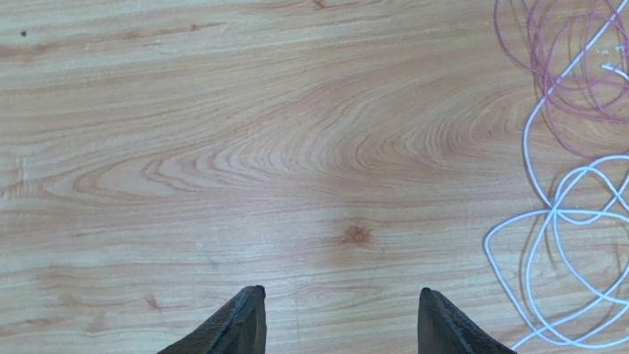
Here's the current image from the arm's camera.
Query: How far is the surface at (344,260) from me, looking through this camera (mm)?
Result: about 354 mm
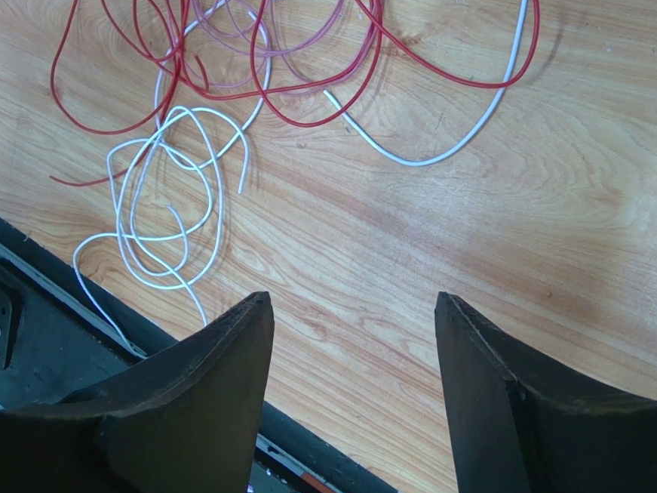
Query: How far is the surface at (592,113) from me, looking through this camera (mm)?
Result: about 182 mm
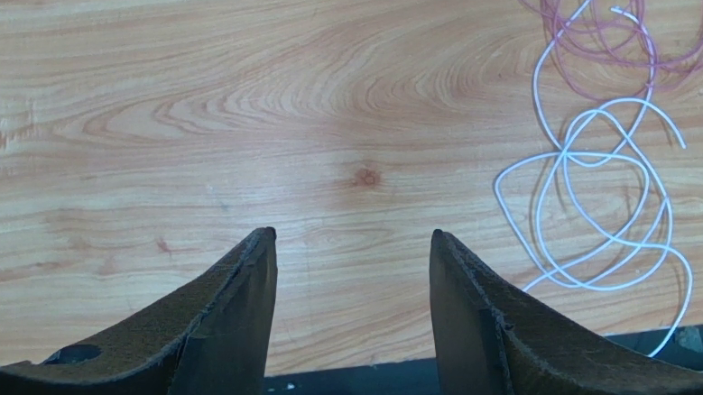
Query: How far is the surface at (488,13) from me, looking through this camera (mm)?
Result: about 351 mm
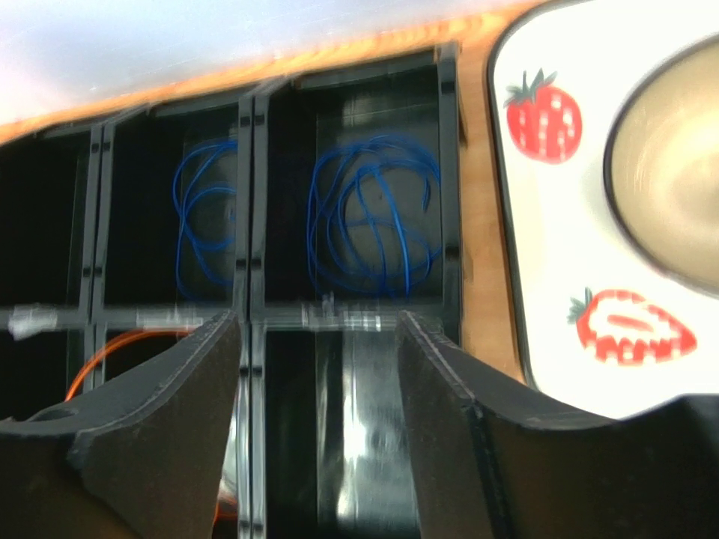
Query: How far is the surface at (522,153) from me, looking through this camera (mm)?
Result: about 317 mm
